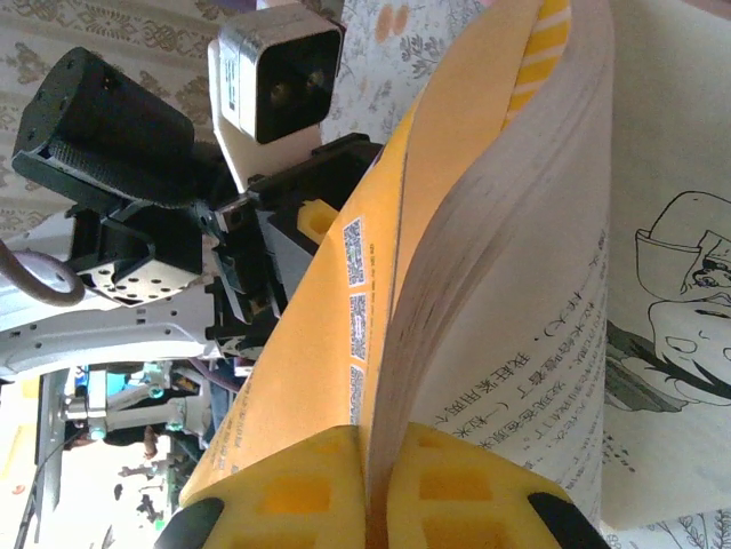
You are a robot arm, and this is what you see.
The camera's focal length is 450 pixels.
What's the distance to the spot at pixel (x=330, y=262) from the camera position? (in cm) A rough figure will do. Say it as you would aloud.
thirteen centimetres
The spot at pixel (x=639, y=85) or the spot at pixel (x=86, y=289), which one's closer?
the spot at pixel (x=639, y=85)
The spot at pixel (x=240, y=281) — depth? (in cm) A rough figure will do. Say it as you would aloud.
twenty centimetres
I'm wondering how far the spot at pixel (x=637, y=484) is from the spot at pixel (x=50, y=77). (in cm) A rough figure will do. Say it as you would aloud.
thirty-four centimetres
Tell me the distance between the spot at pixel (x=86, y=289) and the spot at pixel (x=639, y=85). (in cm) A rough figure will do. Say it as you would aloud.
thirty-three centimetres
